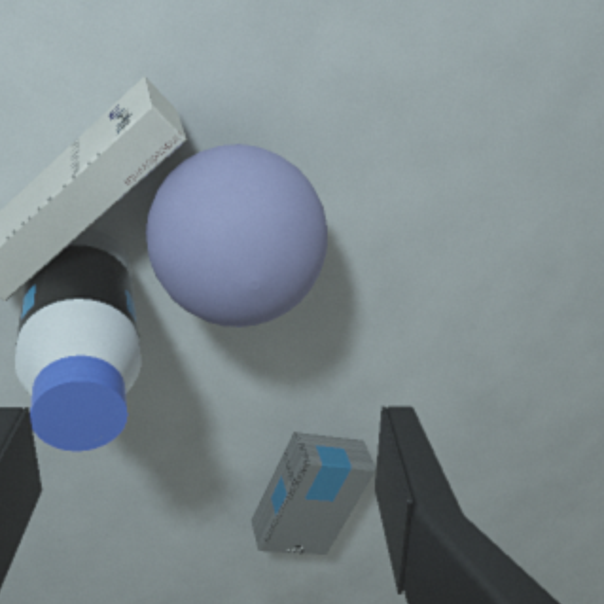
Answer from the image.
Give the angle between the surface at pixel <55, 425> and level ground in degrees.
0 degrees.
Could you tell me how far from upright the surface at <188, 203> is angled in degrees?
26 degrees.
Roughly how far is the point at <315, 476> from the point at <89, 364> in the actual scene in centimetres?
18 centimeters.
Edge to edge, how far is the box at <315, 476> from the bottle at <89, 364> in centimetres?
12 centimeters.
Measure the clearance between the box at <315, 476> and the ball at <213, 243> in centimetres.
11 centimeters.
